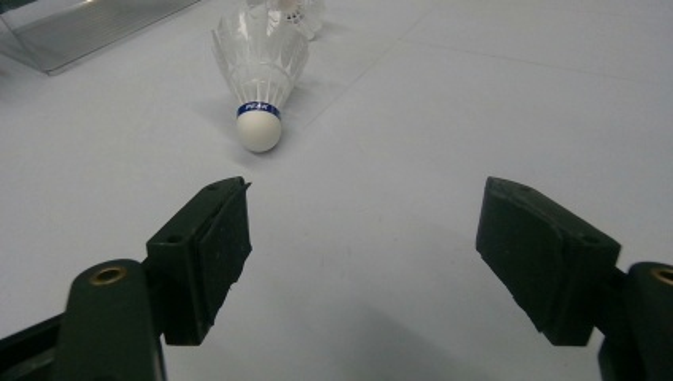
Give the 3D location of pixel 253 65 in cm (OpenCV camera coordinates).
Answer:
(-6.1, -9.1, 25.2)

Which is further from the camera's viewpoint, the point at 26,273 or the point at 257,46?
the point at 257,46

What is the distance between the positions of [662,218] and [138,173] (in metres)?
0.320

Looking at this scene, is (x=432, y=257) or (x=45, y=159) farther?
(x=45, y=159)

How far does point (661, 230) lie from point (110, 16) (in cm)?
55.6

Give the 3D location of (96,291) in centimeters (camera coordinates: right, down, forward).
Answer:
(-4.3, 1.8, 6.1)

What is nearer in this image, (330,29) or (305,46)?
(305,46)

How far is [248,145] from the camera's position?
0.787ft

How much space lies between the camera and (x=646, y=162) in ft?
0.680

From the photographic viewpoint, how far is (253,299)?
6.72 inches

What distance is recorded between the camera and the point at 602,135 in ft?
0.743

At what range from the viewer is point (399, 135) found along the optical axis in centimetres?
24.5

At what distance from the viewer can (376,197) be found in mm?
208

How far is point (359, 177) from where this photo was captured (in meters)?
0.221

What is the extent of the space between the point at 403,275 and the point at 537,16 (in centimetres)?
33.6

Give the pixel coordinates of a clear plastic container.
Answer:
[86,26]

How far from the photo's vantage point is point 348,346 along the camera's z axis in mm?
151

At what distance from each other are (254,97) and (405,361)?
0.191m

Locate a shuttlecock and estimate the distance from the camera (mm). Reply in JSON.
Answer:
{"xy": [262, 67], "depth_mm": 252}
